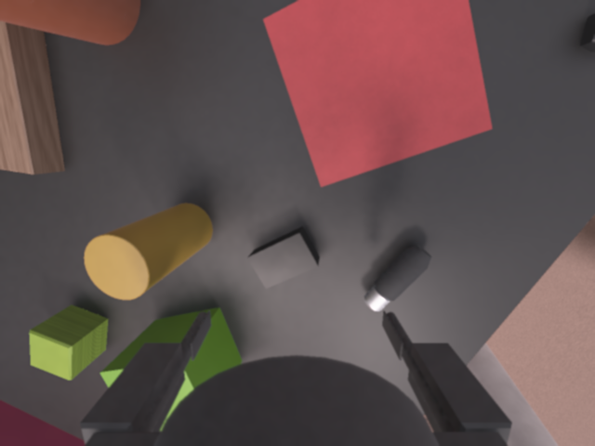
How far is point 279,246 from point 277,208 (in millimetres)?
26

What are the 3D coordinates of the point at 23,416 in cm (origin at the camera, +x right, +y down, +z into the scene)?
(-45.1, 31.9, 44.4)

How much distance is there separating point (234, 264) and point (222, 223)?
3.2 centimetres

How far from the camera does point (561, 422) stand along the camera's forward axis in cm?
118.7

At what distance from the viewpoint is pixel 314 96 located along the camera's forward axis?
6.09 inches

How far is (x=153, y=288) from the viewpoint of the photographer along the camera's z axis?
0.711ft

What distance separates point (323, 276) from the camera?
0.190m

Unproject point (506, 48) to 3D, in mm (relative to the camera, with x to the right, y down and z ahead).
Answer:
(105, -88, 136)

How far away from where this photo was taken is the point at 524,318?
1078 millimetres

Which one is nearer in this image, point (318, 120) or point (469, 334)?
point (318, 120)

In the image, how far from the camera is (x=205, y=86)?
165mm

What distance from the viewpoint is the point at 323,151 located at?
0.534 ft

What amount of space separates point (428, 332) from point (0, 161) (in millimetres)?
311

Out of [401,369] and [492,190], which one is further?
[401,369]

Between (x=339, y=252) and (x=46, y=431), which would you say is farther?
(x=46, y=431)

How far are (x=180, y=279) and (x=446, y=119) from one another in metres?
0.209

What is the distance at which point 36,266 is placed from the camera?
9.05 inches

